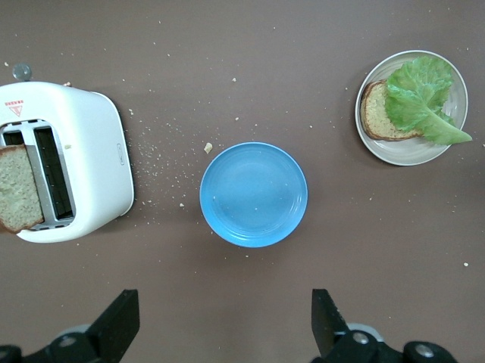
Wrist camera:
can u tell if the blue plate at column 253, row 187 is left or right of gripper
=> The blue plate? right.
How far to go forward till I'm level with the blue plate? Use cm.
=> 39.4 cm more.
How far sideways must you move the gripper to be aligned with the toaster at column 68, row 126? Use cm.
=> Roughly 22.4 cm to the left.
What is the depth gap between the gripper fingertips and the toaster, along the approach direction only? Use cm.
=> Looks like 23.2 cm.
What's the image-vertical offset of the blue plate from the gripper's line in the wrist camera? Use cm.
=> Should be 2.3 cm up.
Point the gripper at the toaster: going by the camera picture, up or down?
=> Up, toward the toaster.
